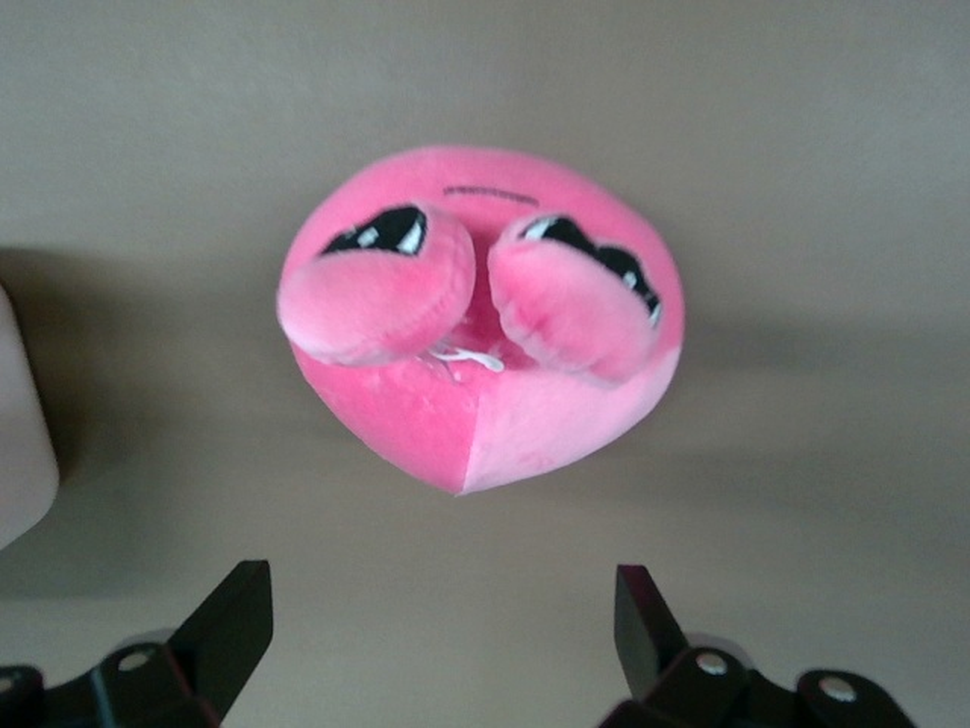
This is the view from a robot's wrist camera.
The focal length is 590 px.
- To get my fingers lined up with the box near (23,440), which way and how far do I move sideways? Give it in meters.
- 0.284 meters left
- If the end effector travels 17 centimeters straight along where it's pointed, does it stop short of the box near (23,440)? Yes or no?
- yes
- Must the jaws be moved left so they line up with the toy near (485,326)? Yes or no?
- no
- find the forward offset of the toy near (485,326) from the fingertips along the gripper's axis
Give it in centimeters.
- 4.4 centimeters
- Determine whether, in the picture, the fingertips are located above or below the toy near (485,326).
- below
